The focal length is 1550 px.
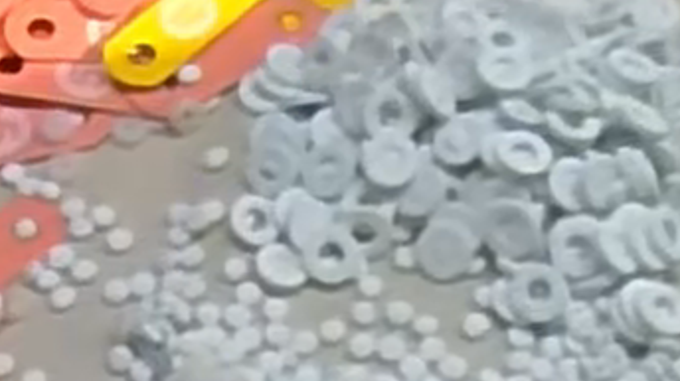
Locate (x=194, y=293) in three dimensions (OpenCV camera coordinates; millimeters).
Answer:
(-41, 29, 437)

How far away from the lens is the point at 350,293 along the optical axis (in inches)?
17.26

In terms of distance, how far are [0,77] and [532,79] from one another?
0.533ft

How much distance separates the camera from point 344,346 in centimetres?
42.8

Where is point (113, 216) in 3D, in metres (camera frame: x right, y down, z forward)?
(-0.067, 0.008, 0.454)

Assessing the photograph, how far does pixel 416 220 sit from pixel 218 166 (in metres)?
0.063

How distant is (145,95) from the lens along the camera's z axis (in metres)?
0.477

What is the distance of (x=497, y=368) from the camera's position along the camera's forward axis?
424 millimetres

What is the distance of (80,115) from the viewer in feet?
1.555

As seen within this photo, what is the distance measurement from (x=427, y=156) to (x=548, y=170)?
1.37 inches

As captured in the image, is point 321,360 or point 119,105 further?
point 119,105

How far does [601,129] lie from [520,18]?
1.96 inches

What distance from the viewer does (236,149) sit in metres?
0.465

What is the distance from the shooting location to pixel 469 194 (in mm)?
445

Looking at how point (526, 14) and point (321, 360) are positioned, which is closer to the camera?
point (321, 360)

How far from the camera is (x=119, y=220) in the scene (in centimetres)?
45.4

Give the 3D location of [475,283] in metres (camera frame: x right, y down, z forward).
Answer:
(0.038, 0.026, 0.439)

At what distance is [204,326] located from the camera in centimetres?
42.8

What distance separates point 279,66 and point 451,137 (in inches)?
2.41

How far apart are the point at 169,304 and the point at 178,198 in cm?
4.0
